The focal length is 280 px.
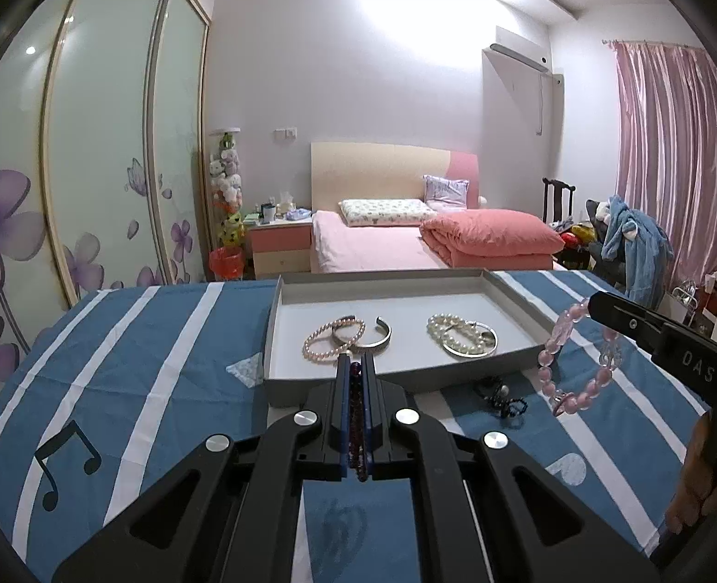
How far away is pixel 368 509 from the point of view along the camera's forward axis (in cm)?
14.8

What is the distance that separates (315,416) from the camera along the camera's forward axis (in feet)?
0.245

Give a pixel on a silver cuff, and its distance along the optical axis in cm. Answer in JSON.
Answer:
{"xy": [380, 343], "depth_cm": 30.0}

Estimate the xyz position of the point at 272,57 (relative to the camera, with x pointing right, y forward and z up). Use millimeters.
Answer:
(-669, 1596, 1833)

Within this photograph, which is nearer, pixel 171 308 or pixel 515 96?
pixel 171 308

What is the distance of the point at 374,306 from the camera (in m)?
0.386

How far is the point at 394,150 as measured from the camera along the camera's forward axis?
6.865 feet

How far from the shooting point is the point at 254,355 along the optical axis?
0.287 metres

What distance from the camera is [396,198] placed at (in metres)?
2.239

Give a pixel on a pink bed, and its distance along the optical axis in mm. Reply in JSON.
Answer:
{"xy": [379, 244], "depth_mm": 1568}

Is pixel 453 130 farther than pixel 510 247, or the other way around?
pixel 453 130

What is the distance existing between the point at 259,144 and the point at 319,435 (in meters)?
2.311

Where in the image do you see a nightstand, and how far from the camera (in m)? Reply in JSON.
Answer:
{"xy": [278, 244], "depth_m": 1.961}

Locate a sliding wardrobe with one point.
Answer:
[103,175]

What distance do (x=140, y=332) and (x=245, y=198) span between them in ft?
6.665

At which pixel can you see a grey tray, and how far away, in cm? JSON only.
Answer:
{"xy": [273, 327], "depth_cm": 29.8}

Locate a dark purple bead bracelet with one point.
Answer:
[356,415]

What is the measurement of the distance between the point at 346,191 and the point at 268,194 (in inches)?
24.39

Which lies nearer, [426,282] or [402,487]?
[402,487]

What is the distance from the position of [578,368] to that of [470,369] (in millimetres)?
166

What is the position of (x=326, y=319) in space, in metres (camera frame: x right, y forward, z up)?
(-0.040, 0.354, -0.035)

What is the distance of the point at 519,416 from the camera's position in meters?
0.214

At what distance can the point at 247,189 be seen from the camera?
203.9 cm
